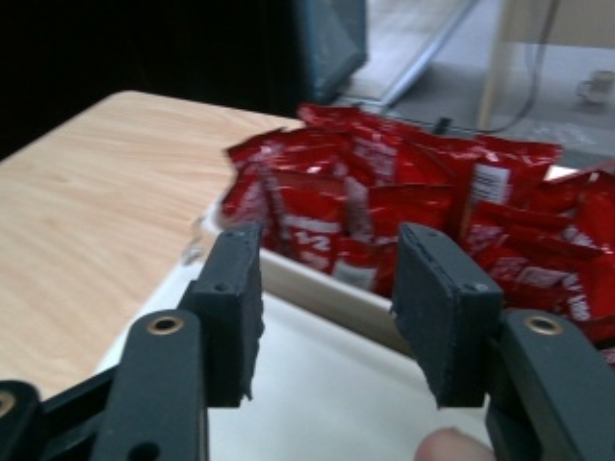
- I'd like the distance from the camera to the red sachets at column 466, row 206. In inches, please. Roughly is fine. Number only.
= 6
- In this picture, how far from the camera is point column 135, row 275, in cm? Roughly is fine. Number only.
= 34
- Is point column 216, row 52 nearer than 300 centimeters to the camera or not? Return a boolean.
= True
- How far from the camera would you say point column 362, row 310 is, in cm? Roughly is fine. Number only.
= 12
